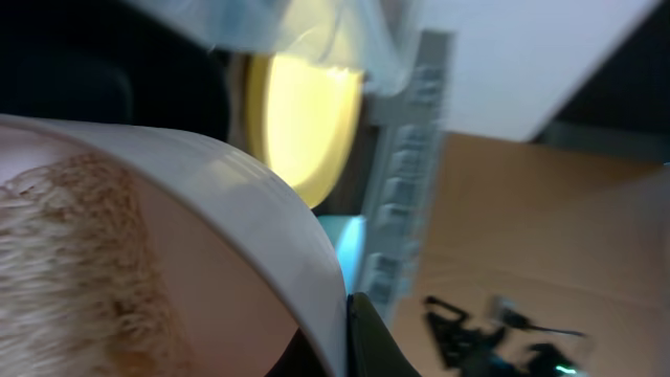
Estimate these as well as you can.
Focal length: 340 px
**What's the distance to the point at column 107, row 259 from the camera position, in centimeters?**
10.0cm from the camera.

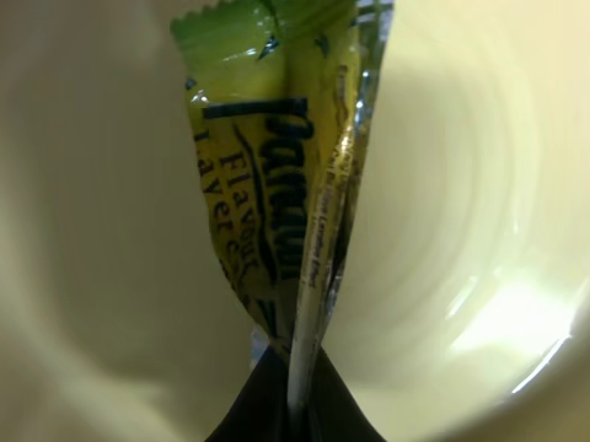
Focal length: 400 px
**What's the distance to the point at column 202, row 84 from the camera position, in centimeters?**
9.2cm from the camera.

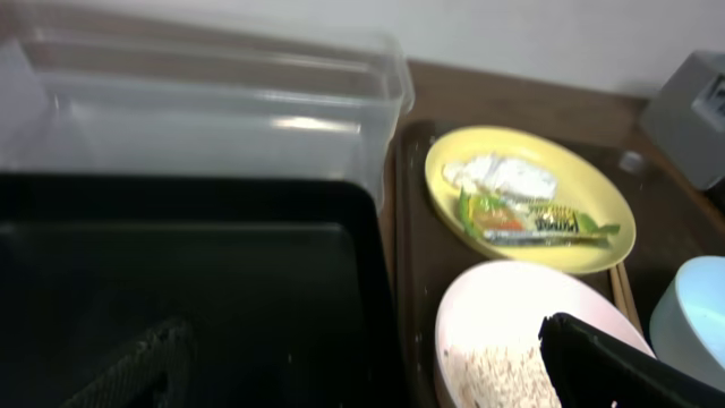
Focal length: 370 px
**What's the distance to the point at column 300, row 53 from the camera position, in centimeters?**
34.0cm from the camera.

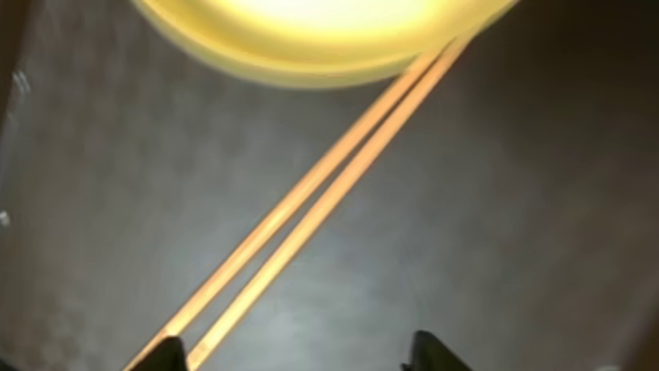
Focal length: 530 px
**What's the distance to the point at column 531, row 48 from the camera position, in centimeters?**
17.9cm from the camera.

